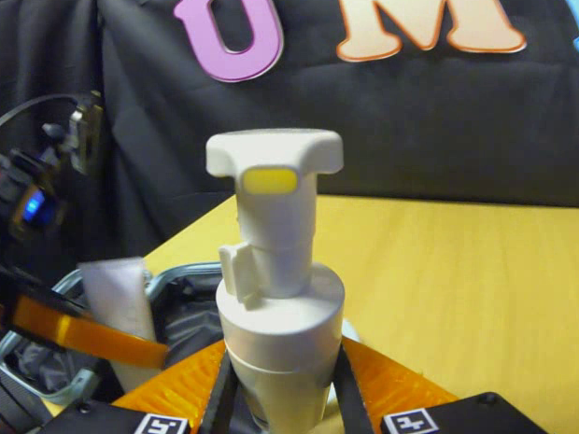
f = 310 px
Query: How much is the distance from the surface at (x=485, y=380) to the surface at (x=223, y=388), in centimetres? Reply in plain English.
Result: The distance is about 32.4 centimeters.
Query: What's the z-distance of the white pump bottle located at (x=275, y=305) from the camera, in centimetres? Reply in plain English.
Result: Around 9.2 centimeters.
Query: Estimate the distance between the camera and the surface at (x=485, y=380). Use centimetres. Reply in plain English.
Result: It's about 24.3 centimeters away.
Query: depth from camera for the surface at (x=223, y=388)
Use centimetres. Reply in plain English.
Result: The depth is 9.2 centimeters.
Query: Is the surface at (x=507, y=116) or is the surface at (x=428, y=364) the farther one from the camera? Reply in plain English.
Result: The surface at (x=507, y=116), I'd say.
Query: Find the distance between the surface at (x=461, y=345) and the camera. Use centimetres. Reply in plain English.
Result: Roughly 30.0 centimeters.
